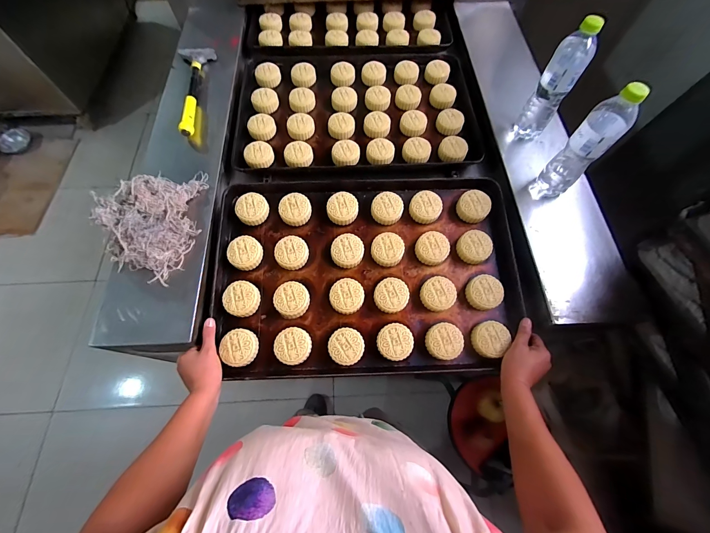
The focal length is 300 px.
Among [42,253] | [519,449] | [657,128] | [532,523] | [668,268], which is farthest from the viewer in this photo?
[42,253]

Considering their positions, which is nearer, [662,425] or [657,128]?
[662,425]

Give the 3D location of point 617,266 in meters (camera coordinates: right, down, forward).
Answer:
(0.513, 0.000, 0.585)

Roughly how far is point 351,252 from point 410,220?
0.158 meters

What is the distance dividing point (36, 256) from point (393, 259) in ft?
7.054

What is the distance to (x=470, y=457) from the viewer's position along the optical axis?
827 mm

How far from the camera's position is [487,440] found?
0.789 meters

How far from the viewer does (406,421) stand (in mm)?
1298

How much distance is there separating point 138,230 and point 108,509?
0.427 meters

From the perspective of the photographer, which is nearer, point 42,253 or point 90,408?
point 90,408

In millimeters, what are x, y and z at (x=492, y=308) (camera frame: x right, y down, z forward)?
(270, 83, 585)

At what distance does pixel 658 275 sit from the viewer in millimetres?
603

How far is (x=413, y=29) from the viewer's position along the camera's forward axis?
92.5 centimetres

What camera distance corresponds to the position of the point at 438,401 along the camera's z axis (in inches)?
50.32

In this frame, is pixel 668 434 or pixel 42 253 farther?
pixel 42 253

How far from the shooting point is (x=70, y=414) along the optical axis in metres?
1.317

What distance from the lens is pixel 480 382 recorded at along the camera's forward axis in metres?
0.882

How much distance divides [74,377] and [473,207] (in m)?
1.797

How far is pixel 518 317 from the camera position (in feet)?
1.881

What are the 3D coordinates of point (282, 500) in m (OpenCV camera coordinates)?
(-0.057, 0.185, 0.237)

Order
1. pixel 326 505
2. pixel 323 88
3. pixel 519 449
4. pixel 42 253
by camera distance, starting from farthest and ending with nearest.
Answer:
pixel 42 253
pixel 323 88
pixel 519 449
pixel 326 505

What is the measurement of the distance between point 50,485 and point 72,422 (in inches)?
8.96

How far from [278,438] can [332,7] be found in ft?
3.862
